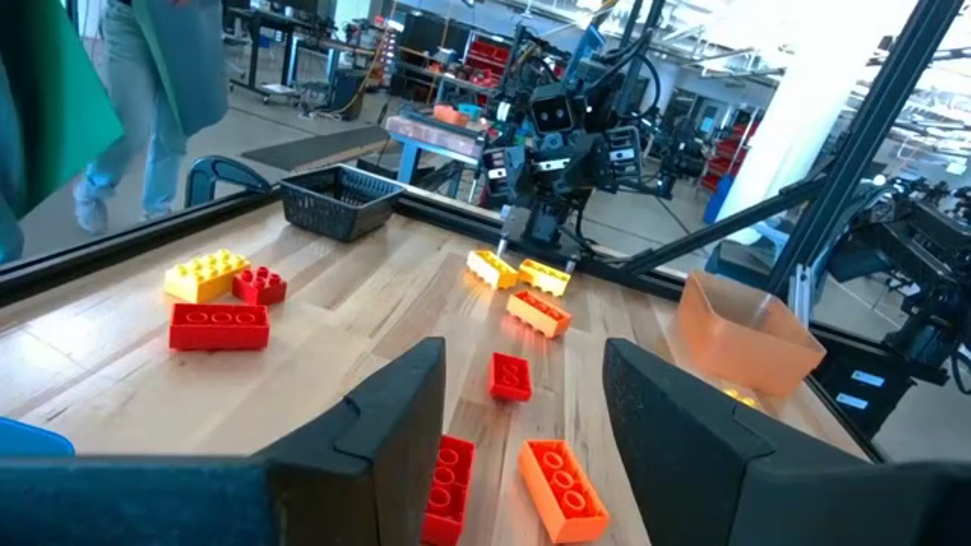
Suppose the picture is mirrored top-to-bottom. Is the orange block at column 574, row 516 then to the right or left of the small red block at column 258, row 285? right
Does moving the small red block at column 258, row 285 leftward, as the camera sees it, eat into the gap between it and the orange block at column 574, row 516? no
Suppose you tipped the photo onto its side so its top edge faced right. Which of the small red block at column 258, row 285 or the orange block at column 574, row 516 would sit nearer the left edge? the orange block
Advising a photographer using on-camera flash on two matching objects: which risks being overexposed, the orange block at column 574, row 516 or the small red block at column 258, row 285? the orange block
